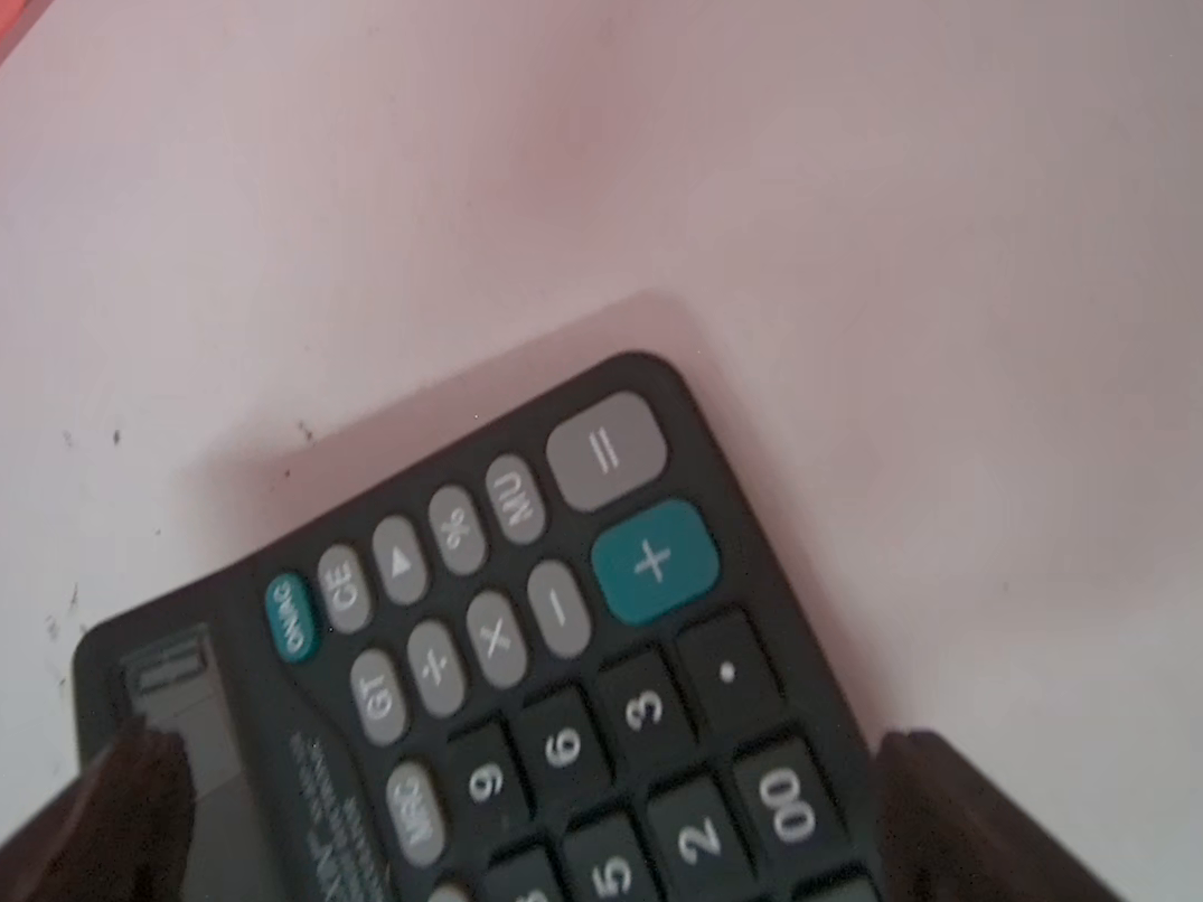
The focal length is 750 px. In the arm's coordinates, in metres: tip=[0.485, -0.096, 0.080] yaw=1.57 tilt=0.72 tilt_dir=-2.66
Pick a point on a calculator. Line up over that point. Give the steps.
Calculator: at (552, 607)
Going straight down, the gripper lands at: (652, 678)
Error right in the picture ~ -0.020 m
Error up in the picture ~ 0.011 m
Picture right, in the arm's axes = (cos(yaw), sin(yaw)) = (cos(1.57), sin(1.57)) = (0.001, 1.000)
Picture up, in the arm's axes = (-sin(yaw), cos(yaw)) = (-1.000, 0.001)
Move = error right * picture right + error up * picture up = -0.020 * (0.001, 1.000) + 0.011 * (-1.000, 0.001) = (-0.011, -0.020) m
Target = tip + move = (0.485, -0.096) + (-0.011, -0.020) = (0.474, -0.116) m
Distance to move = sqrt((-0.011)**2 + (-0.020)**2) = 0.023 m
Already lined up (within 0.02 m)? 0.023 >= 0.02, so no
